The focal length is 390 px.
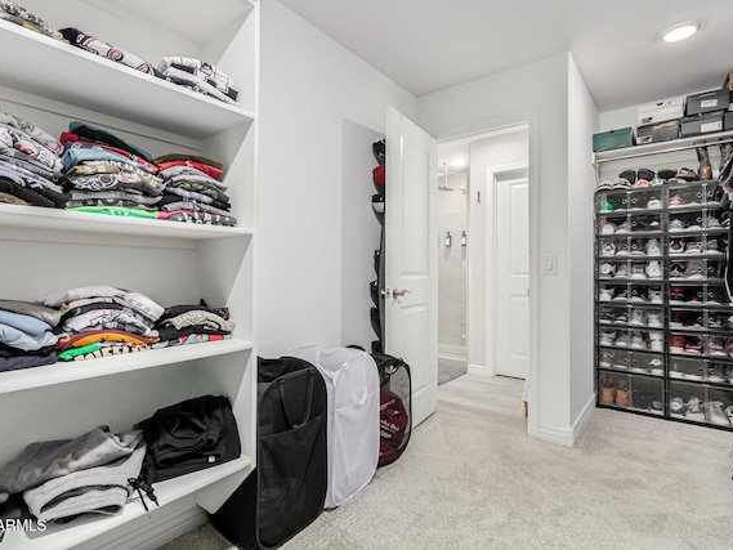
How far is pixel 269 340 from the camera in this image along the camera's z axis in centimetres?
194

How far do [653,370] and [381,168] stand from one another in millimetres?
2569

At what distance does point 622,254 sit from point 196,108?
10.4 ft

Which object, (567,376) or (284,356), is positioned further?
(567,376)

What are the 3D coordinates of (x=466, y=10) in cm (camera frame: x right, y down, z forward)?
(53, -138, 204)

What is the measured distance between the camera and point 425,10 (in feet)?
6.69

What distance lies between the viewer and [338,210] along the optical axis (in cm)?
236

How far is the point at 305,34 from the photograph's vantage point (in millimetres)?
2133

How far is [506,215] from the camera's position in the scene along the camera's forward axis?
13.4ft

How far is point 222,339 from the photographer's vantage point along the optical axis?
1.41 m

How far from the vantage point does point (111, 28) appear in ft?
4.53

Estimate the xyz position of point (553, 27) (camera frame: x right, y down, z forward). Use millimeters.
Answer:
(1048, -1389, 2180)

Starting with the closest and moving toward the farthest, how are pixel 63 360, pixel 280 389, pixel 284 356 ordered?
pixel 63 360 < pixel 280 389 < pixel 284 356

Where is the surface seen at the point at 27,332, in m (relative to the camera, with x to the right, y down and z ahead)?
(-0.89, 0.15, 1.02)

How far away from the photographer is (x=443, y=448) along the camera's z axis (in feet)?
7.66

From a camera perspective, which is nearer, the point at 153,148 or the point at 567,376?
the point at 153,148

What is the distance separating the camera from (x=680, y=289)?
2.95 meters

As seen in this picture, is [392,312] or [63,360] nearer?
[63,360]

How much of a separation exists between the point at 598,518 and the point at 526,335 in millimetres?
2421

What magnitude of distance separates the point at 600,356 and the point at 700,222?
1.22 meters

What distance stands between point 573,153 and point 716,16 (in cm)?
90

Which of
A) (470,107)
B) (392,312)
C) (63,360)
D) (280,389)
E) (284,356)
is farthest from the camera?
(470,107)

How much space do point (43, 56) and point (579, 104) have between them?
2.93 meters
